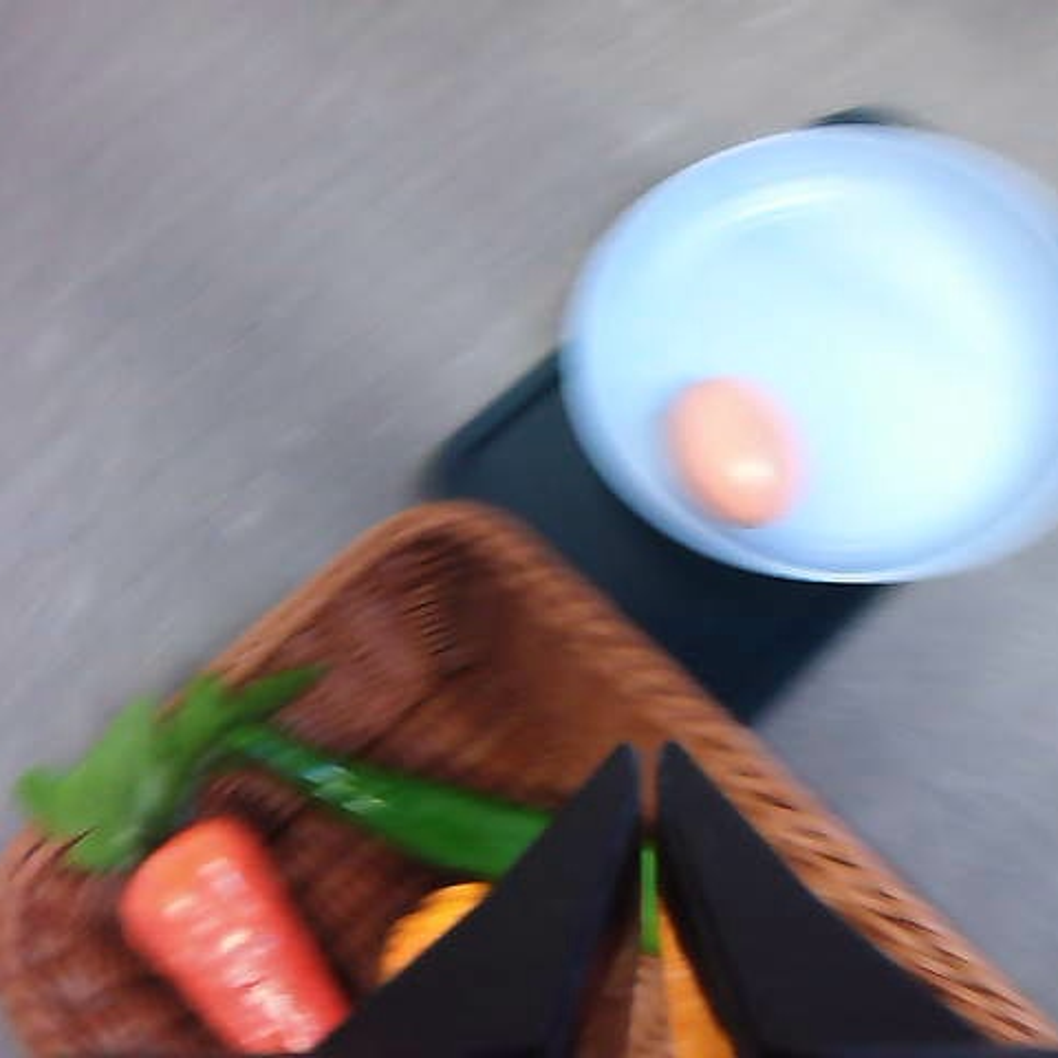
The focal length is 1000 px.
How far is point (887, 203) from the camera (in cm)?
43.1
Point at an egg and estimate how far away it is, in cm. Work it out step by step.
Location: (732, 446)
Edge pixels: (710, 380), (757, 522)
Size in pixels = sqrt((757 - 710)**2 + (522 - 380)**2) = 150 px
Physical size ~ 5.5 cm
Depth = focal length * physical size / size in pixels = 1000 * 5.5 / 150 = 36.7 cm
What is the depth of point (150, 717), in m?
0.310
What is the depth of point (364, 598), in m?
0.333
